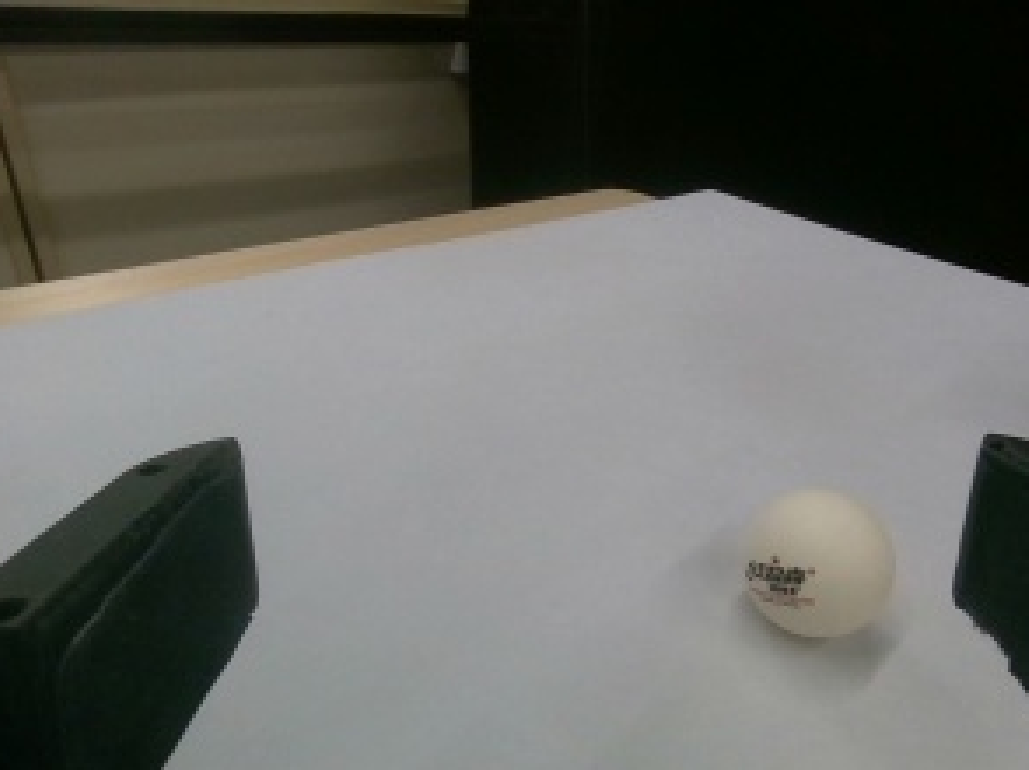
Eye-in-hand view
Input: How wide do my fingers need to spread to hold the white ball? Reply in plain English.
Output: The span of the white ball from edge to edge is 3.7 centimeters.
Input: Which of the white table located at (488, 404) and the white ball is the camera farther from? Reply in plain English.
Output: Depth comparison of the white table and the white ball: the farther is the white table.
